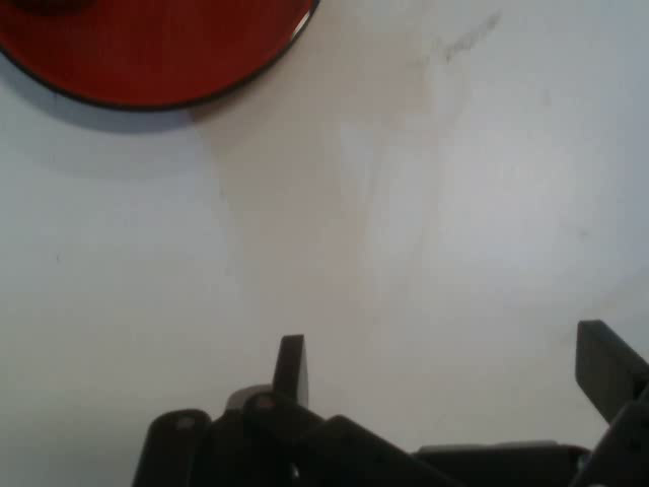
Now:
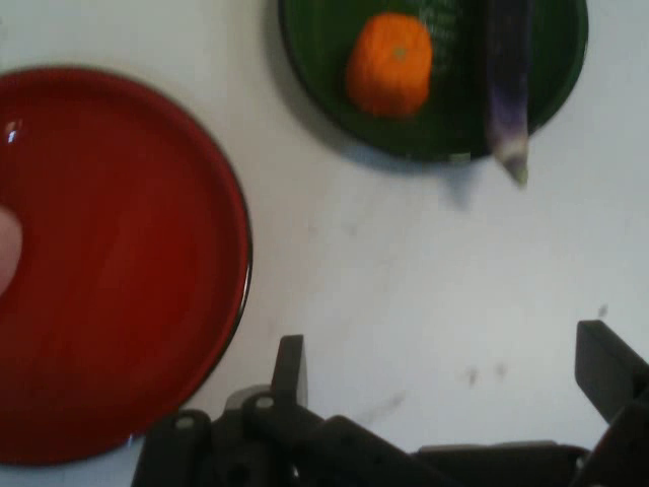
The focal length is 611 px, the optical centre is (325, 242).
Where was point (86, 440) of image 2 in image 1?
[211, 89]
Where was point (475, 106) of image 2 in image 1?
out of view
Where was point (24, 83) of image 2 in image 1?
out of view
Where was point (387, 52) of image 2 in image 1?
out of view
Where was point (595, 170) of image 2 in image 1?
out of view
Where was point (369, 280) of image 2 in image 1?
out of view
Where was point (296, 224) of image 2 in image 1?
out of view
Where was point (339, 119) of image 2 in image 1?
out of view
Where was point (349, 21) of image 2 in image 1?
out of view
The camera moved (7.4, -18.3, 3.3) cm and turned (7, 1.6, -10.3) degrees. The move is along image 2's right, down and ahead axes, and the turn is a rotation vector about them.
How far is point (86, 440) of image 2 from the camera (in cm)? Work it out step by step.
Same point in image 1: (211, 89)
Lens distortion: small
With the camera's turn undone = (211, 89) rotated by (-7, -1.6, 10.3) degrees = (218, 147)
Shift in y = 147 - 440 = -293 px
Pixels from centre = 147 - 242 = -95 px
Depth = (focal length * move down - pixels from centre * move ahead) / shift = (611 * (-18.3) - (-95) * 3.3) / (-293) = (-11181.3 - (-313.5)) / (-293) = -10867.8 / (-293) = 37.1 cm
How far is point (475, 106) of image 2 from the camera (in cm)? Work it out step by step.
Same point in image 1: out of view, so can't triangulate
Estimated depth ≈ 44.8 cm
